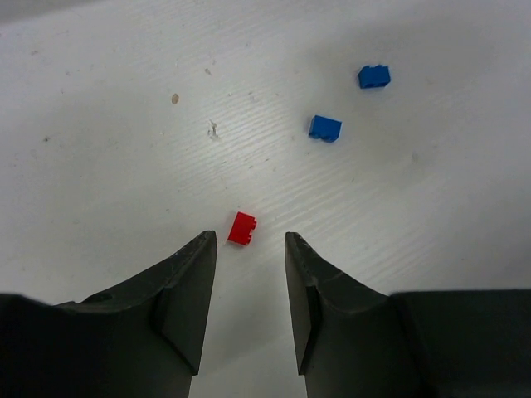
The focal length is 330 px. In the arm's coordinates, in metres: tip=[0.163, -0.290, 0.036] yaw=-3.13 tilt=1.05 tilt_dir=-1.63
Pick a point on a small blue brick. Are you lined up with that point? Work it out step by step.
Small blue brick: pixel (373, 76)
Going straight down, the gripper lands at: (251, 240)
Offset right in the picture: about 0.070 m
Offset up in the picture: about 0.094 m
Picture right, in the arm's axes = (cos(yaw), sin(yaw)) = (cos(-3.13), sin(-3.13)) = (-1.000, -0.012)
Picture up, in the arm's axes = (-sin(yaw), cos(yaw)) = (0.012, -1.000)
Move = offset right * picture right + offset up * picture up = 0.070 * (-1.000, -0.012) + 0.094 * (0.012, -1.000) = (-0.069, -0.095) m
Target = tip + move = (0.163, -0.290) + (-0.069, -0.095) = (0.094, -0.385) m
Length of the move = sqrt((-0.069)^2 + (-0.095)^2) = 0.117 m
Lined up (within 0.02 m)? 0.117 >= 0.02, so no
